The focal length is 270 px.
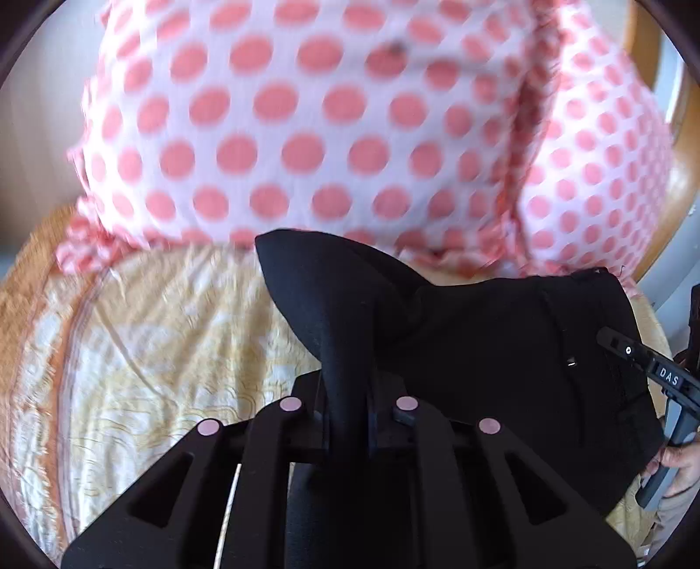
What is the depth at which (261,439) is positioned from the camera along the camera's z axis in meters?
0.061

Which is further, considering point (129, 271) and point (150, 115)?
point (129, 271)

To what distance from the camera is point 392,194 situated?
199mm

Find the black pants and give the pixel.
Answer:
[481,359]

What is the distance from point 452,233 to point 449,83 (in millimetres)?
134

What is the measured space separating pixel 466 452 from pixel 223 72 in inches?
9.41

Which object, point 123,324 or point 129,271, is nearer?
point 123,324

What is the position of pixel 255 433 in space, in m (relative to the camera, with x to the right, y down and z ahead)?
(-0.026, 0.041, 0.063)

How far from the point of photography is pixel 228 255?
0.702 ft

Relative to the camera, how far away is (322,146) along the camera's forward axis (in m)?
0.170

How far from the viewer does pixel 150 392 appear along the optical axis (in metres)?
0.133

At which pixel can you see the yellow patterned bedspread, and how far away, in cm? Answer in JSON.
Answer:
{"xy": [145, 363], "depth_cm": 14.4}

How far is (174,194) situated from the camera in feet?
0.565

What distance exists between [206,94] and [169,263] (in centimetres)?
14.5

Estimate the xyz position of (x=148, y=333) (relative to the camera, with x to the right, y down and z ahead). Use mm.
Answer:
(-149, 35, 158)

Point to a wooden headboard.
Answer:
(683,110)

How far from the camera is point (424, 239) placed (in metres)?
0.230

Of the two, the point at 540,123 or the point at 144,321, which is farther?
the point at 540,123

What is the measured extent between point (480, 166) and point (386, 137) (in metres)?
0.093

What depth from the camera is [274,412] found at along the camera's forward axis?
74mm
